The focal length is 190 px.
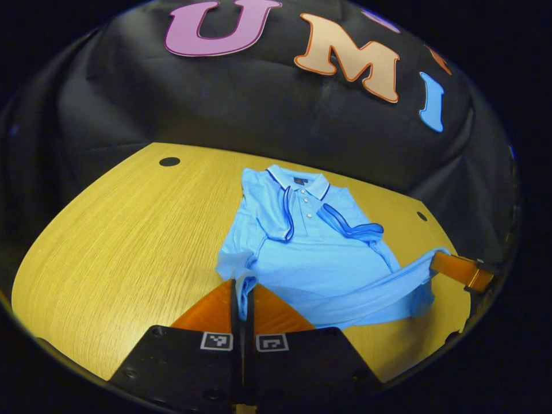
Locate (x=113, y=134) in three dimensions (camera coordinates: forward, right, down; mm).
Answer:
(365, -495, -272)

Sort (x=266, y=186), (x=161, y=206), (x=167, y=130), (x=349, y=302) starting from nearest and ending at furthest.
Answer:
(x=349, y=302), (x=161, y=206), (x=266, y=186), (x=167, y=130)

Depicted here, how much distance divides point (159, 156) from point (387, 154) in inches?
26.39

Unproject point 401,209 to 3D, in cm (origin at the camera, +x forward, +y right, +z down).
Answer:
(49.6, 41.2, 0.5)

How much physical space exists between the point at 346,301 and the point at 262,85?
530 millimetres

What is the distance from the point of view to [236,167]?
0.422 meters

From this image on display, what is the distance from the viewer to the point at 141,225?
0.712 feet

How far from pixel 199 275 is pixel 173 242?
66 mm

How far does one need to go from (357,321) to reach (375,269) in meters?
0.109

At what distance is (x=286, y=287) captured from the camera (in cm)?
20.8

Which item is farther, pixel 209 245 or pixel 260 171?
pixel 260 171

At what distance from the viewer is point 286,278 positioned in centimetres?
21.9

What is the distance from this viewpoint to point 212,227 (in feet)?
0.840

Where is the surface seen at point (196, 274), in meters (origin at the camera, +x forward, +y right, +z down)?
(0.189, -0.092, 0.091)

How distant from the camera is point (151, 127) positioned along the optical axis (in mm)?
411

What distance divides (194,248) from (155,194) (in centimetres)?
15.6

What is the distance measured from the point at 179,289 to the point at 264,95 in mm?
495

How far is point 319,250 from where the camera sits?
26.7 cm

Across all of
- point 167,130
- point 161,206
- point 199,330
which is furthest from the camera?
point 167,130

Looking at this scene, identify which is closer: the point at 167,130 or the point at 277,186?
the point at 277,186

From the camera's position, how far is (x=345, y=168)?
21.05 inches

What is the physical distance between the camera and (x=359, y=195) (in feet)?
1.543
